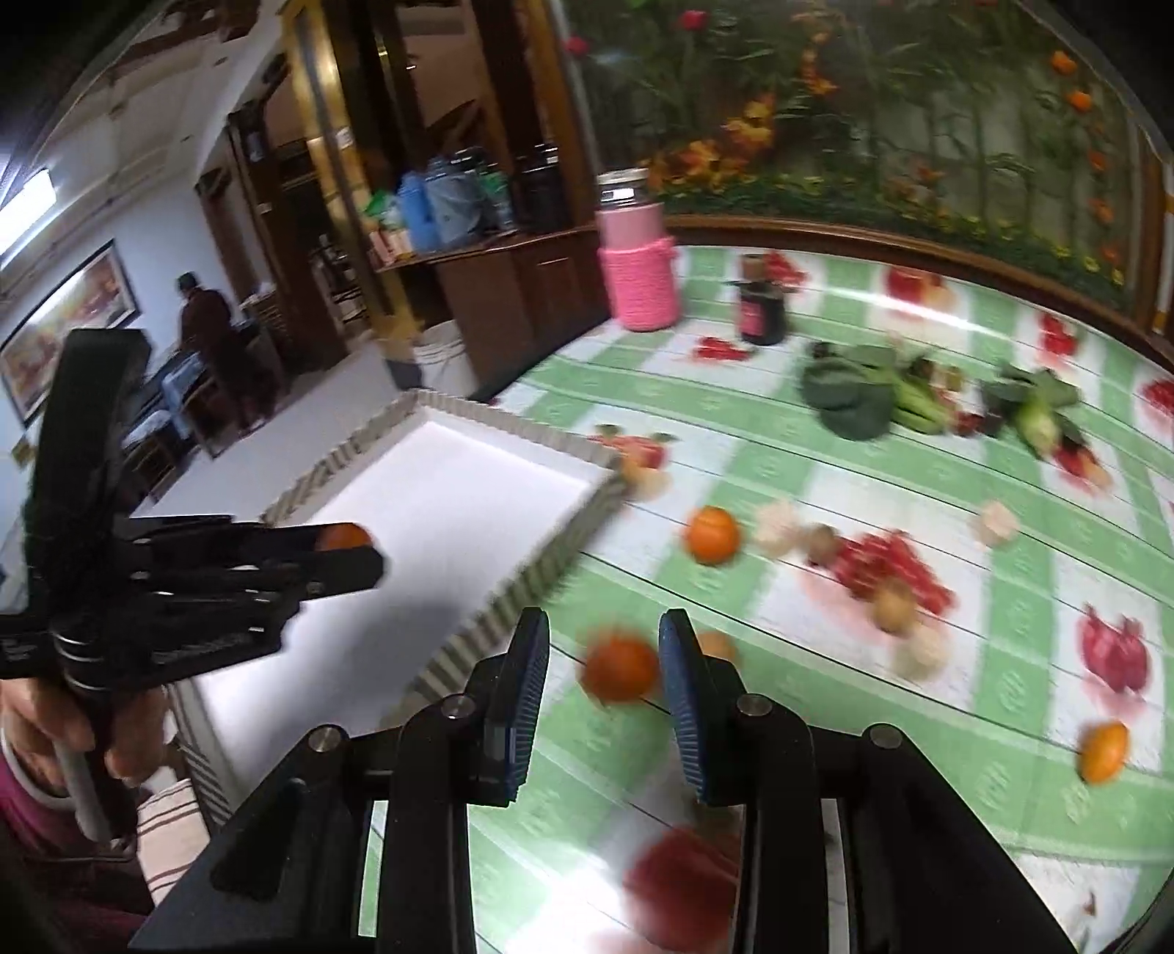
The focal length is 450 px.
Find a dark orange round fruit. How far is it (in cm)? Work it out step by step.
Location: (621, 667)
Endpoints: (599, 702), (643, 636)
Apparent size = √((643 − 599)² + (702 − 636)²) = 79 px
True size ≈ 3.3 cm
Depth = focal length × true size / apparent size = 450 × 3.3 / 79 = 18.8 cm
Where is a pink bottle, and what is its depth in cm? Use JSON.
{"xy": [637, 253], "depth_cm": 42.1}
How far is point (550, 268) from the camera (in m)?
1.36
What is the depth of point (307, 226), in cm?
311.7
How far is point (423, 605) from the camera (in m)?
0.26
